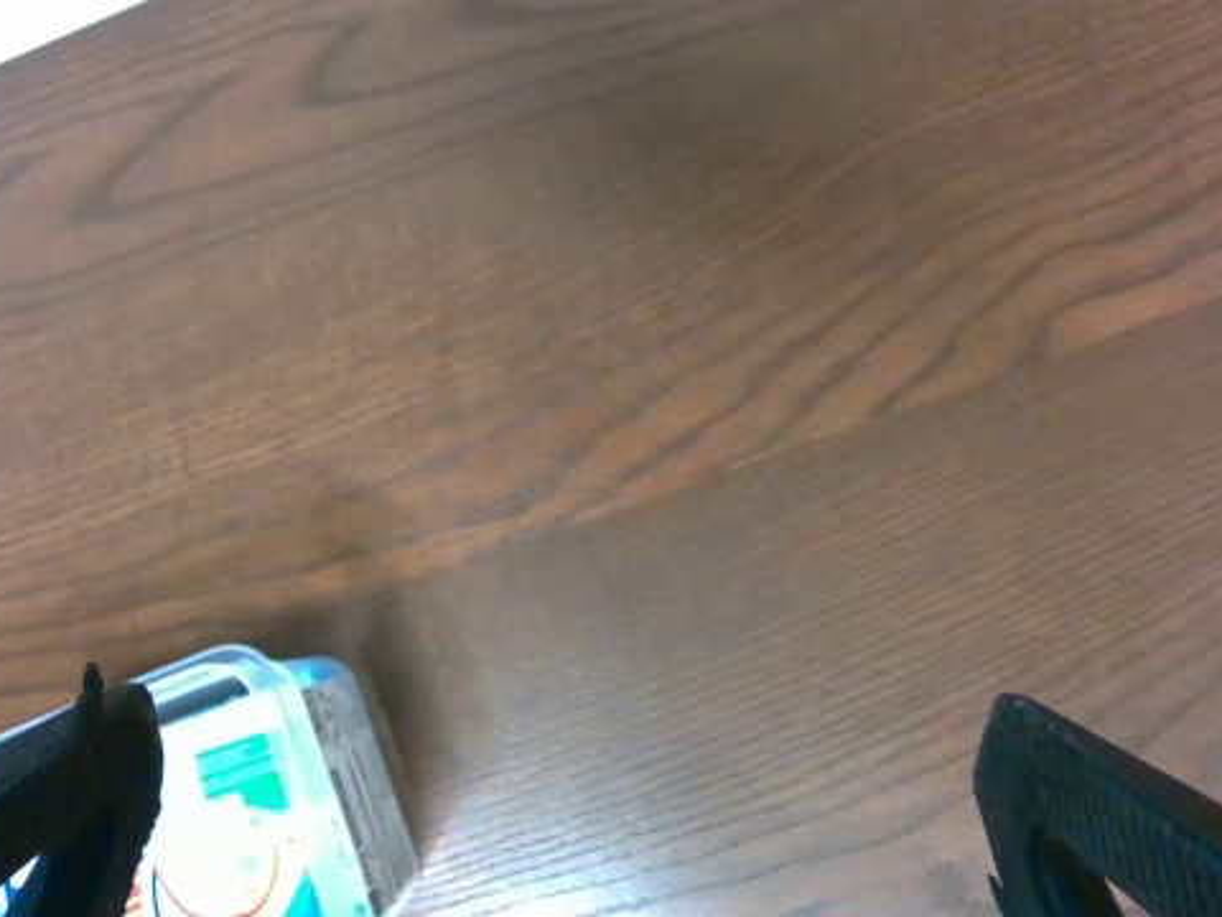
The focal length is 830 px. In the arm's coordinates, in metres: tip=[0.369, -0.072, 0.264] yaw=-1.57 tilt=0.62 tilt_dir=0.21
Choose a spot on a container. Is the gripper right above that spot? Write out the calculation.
Container: at (283, 836)
Going straight down, the gripper lands at: (663, 645)
Error right in the image ≈ -0.148 m
Error up in the image ≈ -0.075 m
Image right, in the arm's axes = (cos(yaw), sin(yaw)) = (cos(-1.57), sin(-1.57)) = (0.001, -1.000)
Image up, in the arm's axes = (-sin(yaw), cos(yaw)) = (1.000, 0.001)
Move = error right × image right + error up × image up = -0.148 × (0.001, -1.000) + (-0.075) × (1.000, 0.001) = (-0.075, 0.148) m
New position = tip + move = (0.369, -0.072) + (-0.075, 0.148) = (0.294, 0.076) m
Length of the move = √((-0.075)² + 0.148²) = 0.166 m
Lined up (within 0.02 m)? 0.166 ≥ 0.02, so no
